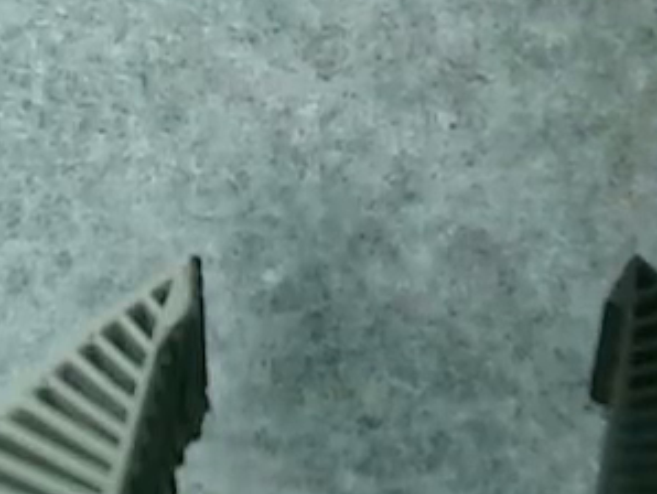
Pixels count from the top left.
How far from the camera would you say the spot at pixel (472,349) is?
158 millimetres.
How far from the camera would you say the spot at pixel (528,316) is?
159 millimetres.
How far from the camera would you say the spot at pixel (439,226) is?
159 millimetres.
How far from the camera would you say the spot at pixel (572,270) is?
161 millimetres.
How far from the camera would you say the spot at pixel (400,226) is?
158 millimetres.
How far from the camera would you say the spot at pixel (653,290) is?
129 millimetres.
